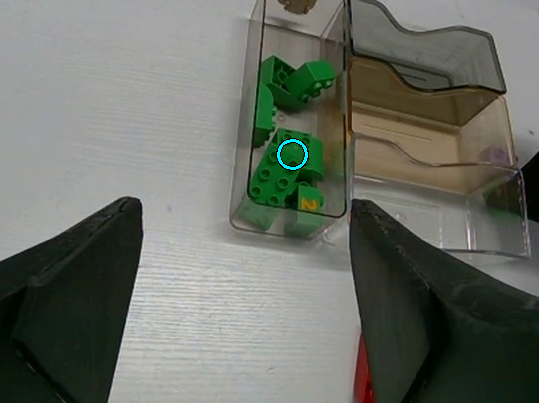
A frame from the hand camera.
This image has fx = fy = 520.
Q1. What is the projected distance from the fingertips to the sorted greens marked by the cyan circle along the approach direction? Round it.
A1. 7 inches

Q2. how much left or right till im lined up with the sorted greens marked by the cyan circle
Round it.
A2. 1 inch to the right

